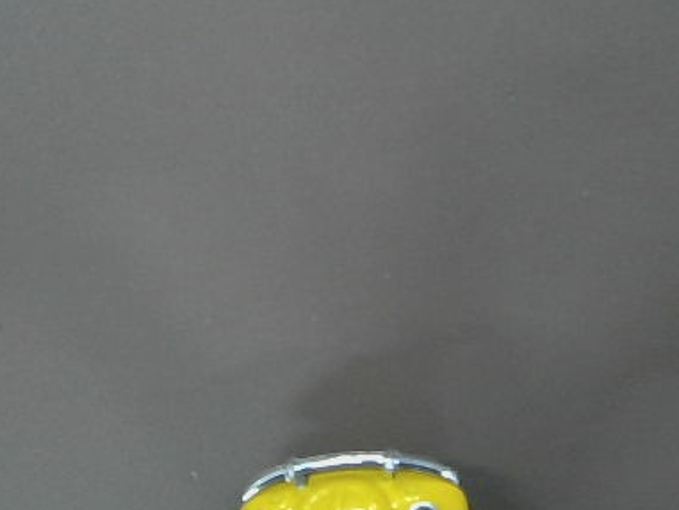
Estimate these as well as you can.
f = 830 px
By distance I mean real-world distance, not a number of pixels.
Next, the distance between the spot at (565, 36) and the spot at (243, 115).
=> 6.7cm
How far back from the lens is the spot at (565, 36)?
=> 16.5cm
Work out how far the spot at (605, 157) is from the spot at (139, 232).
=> 9.8cm
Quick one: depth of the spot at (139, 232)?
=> 17.6cm
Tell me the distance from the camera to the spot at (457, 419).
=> 17.7cm
